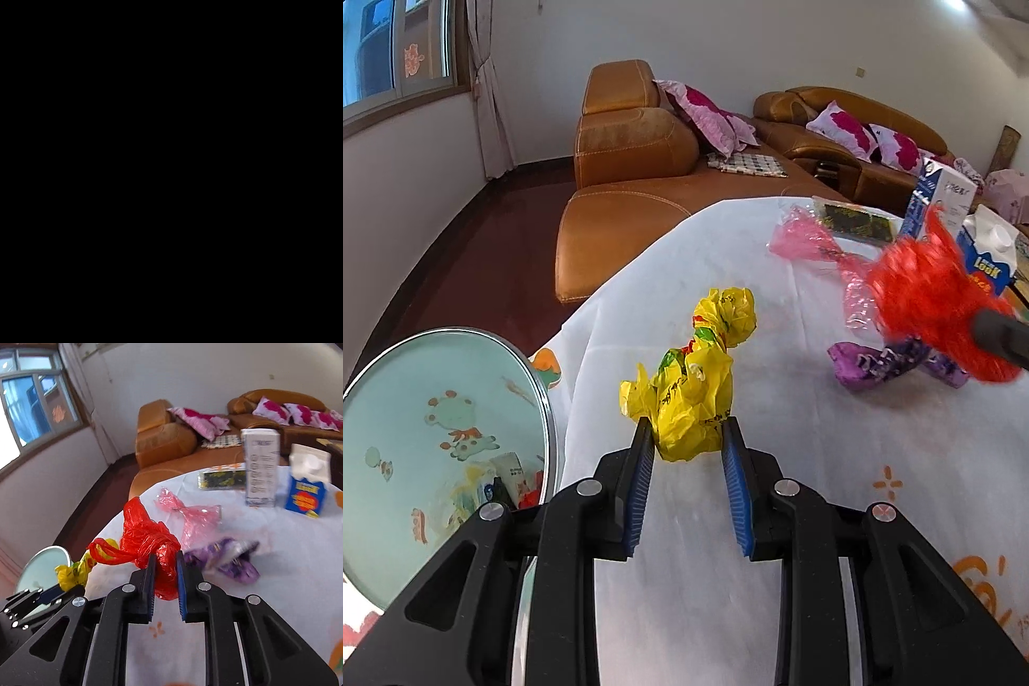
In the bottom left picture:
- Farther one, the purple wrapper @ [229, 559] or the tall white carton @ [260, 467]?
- The tall white carton.
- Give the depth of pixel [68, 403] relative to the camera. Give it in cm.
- About 154.3 centimeters.
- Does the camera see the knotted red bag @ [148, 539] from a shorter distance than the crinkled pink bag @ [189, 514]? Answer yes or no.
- Yes.
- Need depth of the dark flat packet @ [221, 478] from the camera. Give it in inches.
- About 12.5 inches.
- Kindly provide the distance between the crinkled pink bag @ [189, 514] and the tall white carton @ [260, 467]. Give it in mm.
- About 135 millimeters.
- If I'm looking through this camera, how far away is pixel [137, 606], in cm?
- About 6.7 centimeters.
